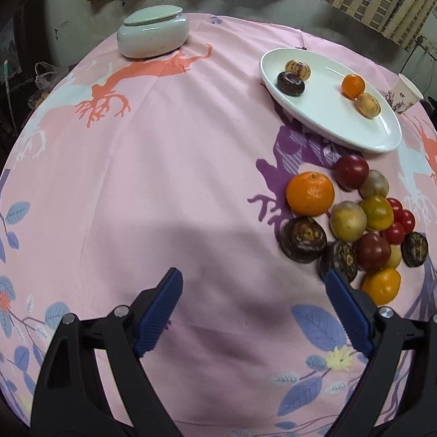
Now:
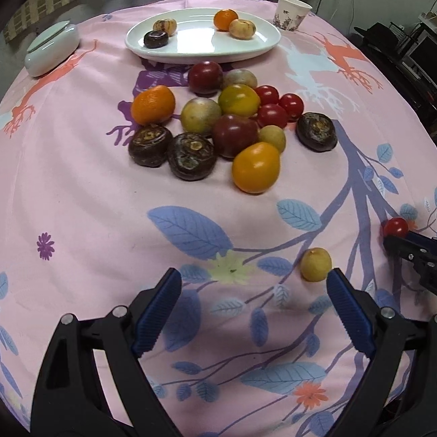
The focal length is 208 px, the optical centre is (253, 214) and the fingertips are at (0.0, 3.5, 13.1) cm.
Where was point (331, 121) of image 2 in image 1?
[427, 244]
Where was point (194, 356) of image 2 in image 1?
[296, 418]
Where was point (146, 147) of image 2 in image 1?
[308, 248]
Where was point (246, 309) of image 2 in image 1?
[347, 388]
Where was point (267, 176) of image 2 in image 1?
[390, 298]
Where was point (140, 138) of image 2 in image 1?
[300, 234]
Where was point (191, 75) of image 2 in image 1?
[341, 165]
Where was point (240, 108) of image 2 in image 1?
[381, 226]
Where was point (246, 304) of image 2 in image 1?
[348, 385]
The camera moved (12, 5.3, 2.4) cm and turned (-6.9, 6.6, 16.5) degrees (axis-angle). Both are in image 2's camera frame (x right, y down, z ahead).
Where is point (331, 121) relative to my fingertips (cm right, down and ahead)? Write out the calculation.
In image 1: (427, 244)
Lens distortion: too large to triangulate
Depth ≈ 20.1 cm
Right of the camera ≈ 8.6 cm
Down from the camera ≈ -10.1 cm
From the fingertips = (right, down, depth) − fingertips = (8.6, -10.1, 20.1) − (0.0, 3.5, 13.1) = (8.6, -13.6, 7.0) cm
Between the fingers? no
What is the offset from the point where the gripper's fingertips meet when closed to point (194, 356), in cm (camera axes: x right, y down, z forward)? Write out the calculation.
In image 1: (296, 418)
Lens distortion: too large to triangulate
Depth ≈ 12.3 cm
Right of the camera ≈ -4.4 cm
Down from the camera ≈ 10.6 cm
From the fingertips = (right, down, depth) − fingertips = (-4.4, 10.6, 12.3) − (0.0, 3.5, 13.1) = (-4.4, 7.1, -0.8) cm
Between the fingers? no
